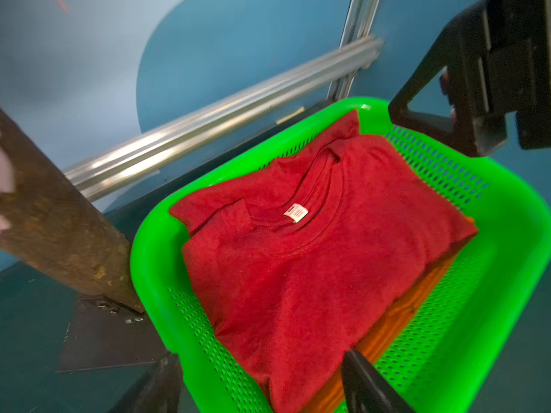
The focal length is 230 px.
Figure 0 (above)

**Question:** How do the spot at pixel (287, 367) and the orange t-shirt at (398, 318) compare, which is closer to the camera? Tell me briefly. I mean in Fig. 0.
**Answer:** The spot at pixel (287, 367).

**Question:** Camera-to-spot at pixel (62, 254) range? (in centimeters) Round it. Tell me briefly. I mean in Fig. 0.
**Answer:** Somewhere near 13 cm.

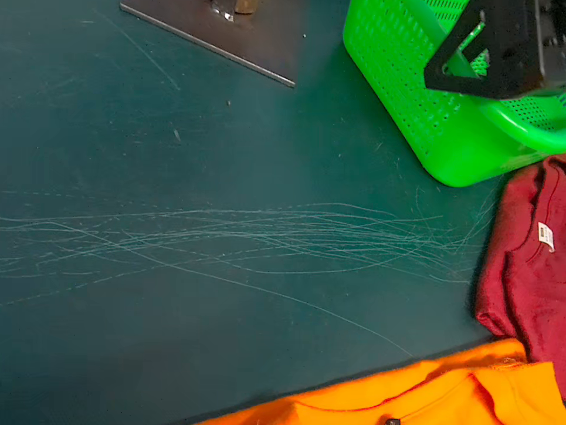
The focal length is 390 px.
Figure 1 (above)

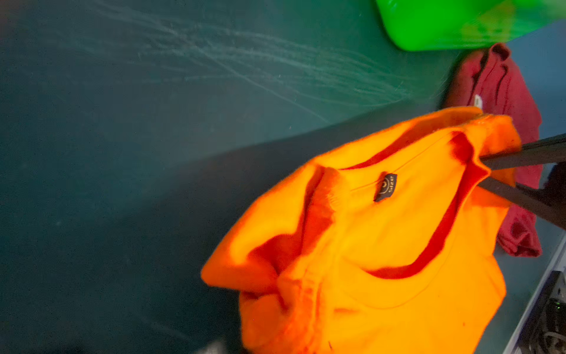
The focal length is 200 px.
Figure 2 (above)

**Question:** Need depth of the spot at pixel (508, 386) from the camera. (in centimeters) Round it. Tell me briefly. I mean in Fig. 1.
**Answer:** The spot at pixel (508, 386) sits about 23 cm away.

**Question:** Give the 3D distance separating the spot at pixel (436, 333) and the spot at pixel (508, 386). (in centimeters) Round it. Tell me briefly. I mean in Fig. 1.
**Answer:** About 5 cm.

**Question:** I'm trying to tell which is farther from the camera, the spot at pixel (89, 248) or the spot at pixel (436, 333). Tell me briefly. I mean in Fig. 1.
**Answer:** I'd go with the spot at pixel (436, 333).

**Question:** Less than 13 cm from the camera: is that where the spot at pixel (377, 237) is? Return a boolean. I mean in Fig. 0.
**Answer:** False

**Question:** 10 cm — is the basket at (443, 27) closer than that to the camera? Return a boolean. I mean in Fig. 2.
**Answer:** False

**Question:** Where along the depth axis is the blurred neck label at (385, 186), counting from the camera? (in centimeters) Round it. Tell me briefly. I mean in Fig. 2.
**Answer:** 15 cm, roughly.

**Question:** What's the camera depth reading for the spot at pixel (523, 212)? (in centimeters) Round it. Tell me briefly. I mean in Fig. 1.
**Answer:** About 34 cm.

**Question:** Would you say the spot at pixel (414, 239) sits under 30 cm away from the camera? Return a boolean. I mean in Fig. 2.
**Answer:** True

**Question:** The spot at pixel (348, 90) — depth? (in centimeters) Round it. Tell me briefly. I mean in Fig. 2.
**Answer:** The camera is 18 cm from the spot at pixel (348, 90).

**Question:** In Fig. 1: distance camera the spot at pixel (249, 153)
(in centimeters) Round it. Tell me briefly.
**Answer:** 28 cm.

